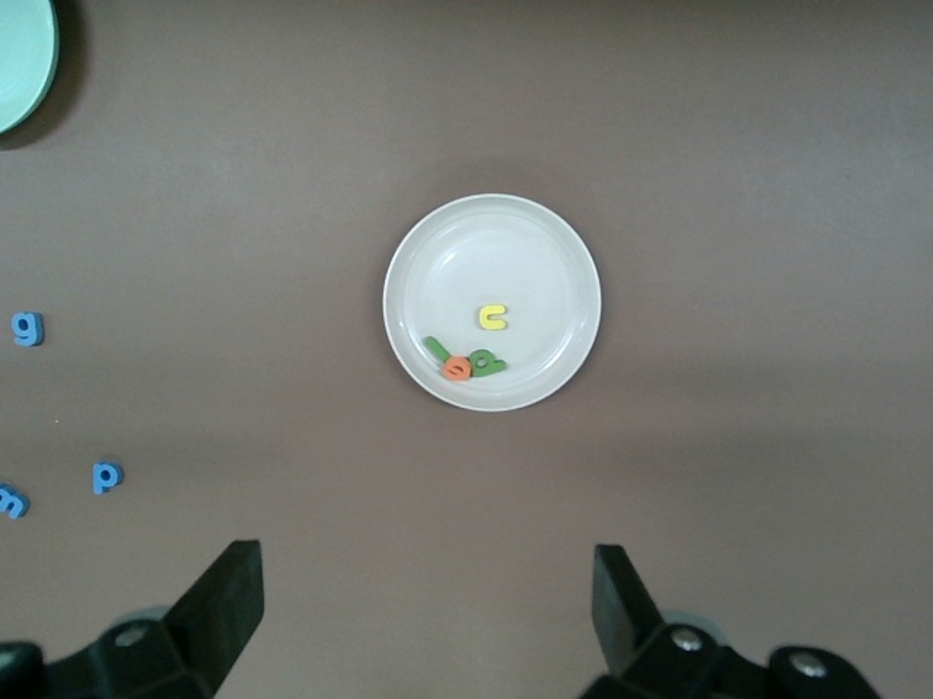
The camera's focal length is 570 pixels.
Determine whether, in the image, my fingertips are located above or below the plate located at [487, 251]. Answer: Below.
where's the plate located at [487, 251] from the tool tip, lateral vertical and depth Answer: 1.2 inches to the right, 4.4 inches up, 14.8 inches forward.
